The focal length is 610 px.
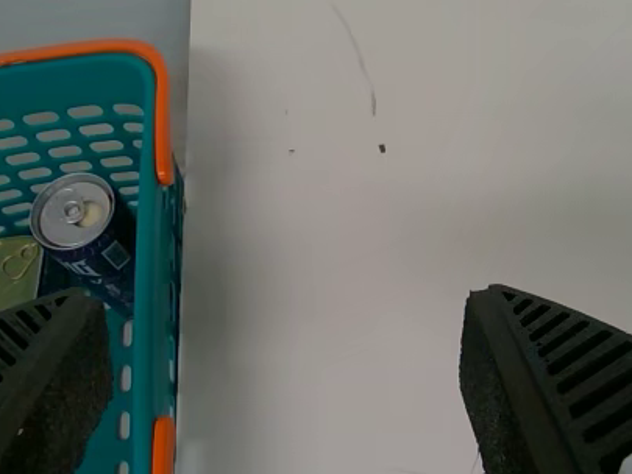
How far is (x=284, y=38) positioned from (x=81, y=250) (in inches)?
8.04

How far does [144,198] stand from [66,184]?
10.1 cm

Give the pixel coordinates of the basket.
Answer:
(155, 337)

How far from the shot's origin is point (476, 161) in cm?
37.7

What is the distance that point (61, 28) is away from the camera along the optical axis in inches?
22.34

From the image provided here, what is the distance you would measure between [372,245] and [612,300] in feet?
0.448

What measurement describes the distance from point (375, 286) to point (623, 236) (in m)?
0.146

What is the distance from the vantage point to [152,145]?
327 millimetres

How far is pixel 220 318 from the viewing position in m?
0.351

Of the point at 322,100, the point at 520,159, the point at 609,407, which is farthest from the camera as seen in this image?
the point at 322,100

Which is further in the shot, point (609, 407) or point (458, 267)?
point (458, 267)

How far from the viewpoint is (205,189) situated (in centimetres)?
39.1

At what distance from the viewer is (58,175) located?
49.1cm

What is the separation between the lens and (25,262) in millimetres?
490

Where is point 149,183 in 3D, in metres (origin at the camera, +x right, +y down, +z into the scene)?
(-0.087, -0.028, 0.318)

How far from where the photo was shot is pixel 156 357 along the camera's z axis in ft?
0.933

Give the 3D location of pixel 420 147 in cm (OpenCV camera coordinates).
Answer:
(6.6, -5.7, 38.6)

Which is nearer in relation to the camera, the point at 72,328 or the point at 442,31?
the point at 72,328
